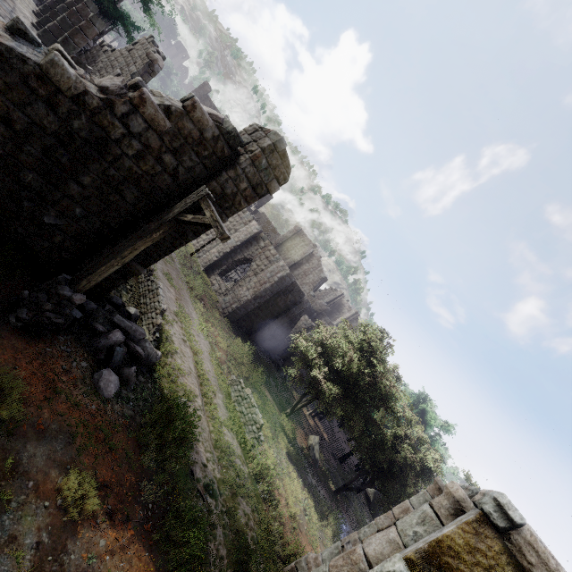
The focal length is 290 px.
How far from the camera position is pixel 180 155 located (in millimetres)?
6941

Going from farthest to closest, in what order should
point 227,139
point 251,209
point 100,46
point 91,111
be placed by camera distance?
point 251,209 > point 100,46 > point 227,139 > point 91,111

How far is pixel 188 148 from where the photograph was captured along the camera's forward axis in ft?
22.6

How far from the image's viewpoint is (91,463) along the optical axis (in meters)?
5.52

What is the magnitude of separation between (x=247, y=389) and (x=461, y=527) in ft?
35.0

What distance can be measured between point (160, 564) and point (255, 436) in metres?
6.79

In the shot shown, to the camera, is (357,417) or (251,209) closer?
(357,417)

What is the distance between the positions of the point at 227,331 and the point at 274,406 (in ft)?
19.7

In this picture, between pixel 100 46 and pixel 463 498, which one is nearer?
pixel 463 498

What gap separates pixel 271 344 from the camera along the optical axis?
2852 centimetres

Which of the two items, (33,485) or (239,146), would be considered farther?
(239,146)

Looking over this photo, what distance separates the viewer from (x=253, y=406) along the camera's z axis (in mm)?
12914

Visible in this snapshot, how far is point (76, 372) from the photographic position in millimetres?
6527

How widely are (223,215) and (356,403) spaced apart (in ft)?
48.2

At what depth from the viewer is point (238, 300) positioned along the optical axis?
20703 mm

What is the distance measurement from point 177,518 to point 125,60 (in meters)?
21.3

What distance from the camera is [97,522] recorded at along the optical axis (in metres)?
4.95

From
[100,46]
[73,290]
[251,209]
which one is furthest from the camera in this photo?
[251,209]

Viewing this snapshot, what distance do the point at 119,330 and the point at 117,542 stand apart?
4.66m

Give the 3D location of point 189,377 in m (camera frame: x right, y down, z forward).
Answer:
(-3.64, 3.44, 10.74)

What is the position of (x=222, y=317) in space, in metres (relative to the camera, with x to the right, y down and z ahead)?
(-4.50, 2.24, 20.16)

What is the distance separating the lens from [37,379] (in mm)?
5582

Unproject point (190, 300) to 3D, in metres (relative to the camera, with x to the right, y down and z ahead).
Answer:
(-5.48, 0.85, 16.45)
